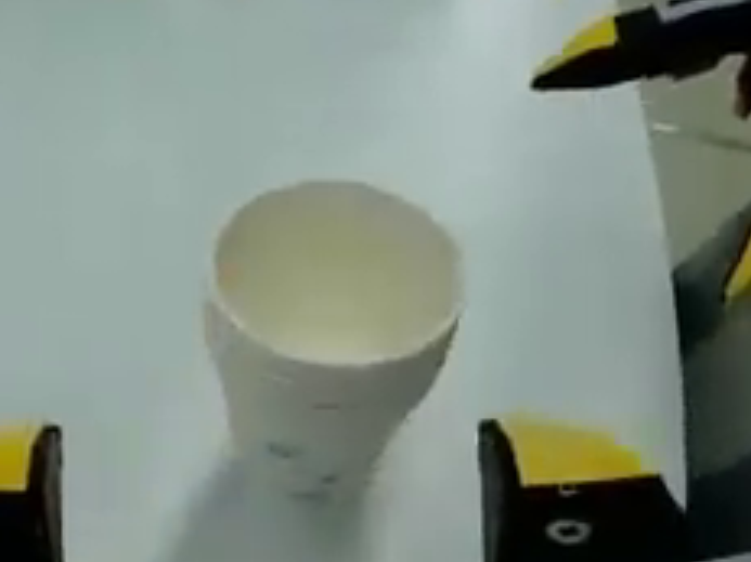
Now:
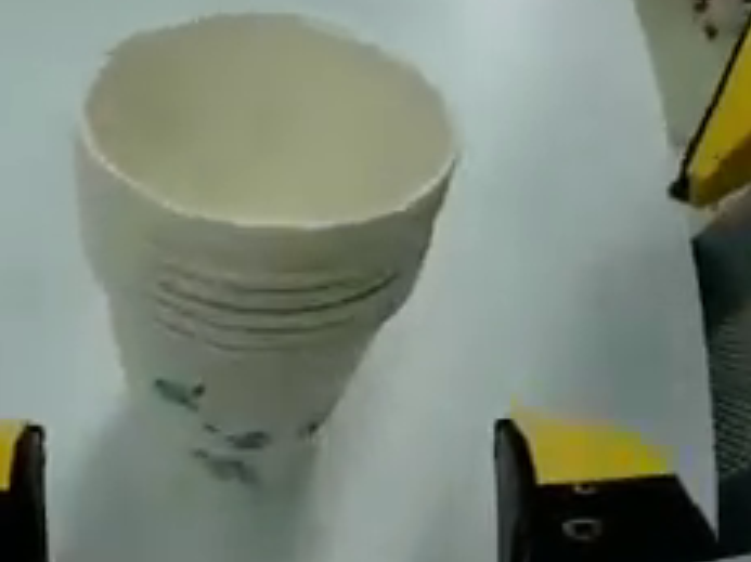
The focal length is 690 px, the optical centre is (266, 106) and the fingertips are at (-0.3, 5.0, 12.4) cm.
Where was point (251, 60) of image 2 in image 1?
[322, 220]
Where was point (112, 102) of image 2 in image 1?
[223, 270]
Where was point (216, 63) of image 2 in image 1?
[290, 225]
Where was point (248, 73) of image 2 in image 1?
[320, 231]
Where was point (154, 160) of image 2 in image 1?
[256, 301]
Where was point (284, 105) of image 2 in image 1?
[340, 248]
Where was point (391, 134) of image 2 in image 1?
[418, 266]
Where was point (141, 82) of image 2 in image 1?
[240, 250]
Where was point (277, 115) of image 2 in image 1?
[335, 255]
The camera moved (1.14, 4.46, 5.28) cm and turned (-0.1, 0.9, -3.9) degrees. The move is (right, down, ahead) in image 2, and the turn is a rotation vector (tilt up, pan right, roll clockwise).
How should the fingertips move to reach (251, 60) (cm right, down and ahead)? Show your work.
Match in image 1: (322, 220)
Lens distortion: small
Without the rotation = (322, 220) rotated by (0.1, -0.9, 3.9) degrees = (303, 222)
Parallax in y = 222 − 60 = 162 px
Pixels from centre = 222 − 106 = 116 px
Depth = (focal length × move down − pixels from centre × move ahead) / parallax = (690 × 4.46 − 116 × 5.28) / 162 = (3077.4 − 612.48) / 162 = 2464.92 / 162 = 15.2 cm
Right of the camera = (x − centre x) × depth / focal length = (251 − 266) × 15.2 / 690 = -0.3 cm
Down from the camera = (y − centre y) × depth / focal length = (60 − 106) × 15.2 / 690 = -1.0 cm
From the fingertips = (right, down, depth) − fingertips = (-0.3, -1.0, 15.2) − (-0.3, 5.0, 12.4) = (0.0, -6.0, 2.8) cm
Is that point where the fingertips would close? no
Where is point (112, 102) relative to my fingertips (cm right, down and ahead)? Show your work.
Match in image 1: (223, 270)
Lens distortion: small
Without the rotation = (223, 270) rotated by (0.1, -0.9, 3.9) degrees = (201, 265)
Parallax in y = 265 − 102 = 163 px
Pixels from centre = 265 − 106 = 159 px
Depth = (focal length × move down − pixels from centre × move ahead) / parallax = (690 × 4.46 − 159 × 5.28) / 163 = (3077.4 − 839.52) / 163 = 2237.88 / 163 = 13.7 cm
Right of the camera = (x − centre x) × depth / focal length = (112 − 266) × 13.7 / 690 = -3.1 cm
Down from the camera = (y − centre y) × depth / focal length = (102 − 106) × 13.7 / 690 = -0.1 cm
From the fingertips = (right, down, depth) − fingertips = (-3.1, -0.1, 13.7) − (-0.3, 5.0, 12.4) = (-2.8, -5.1, 1.3) cm
Is that point where the fingertips would close? no
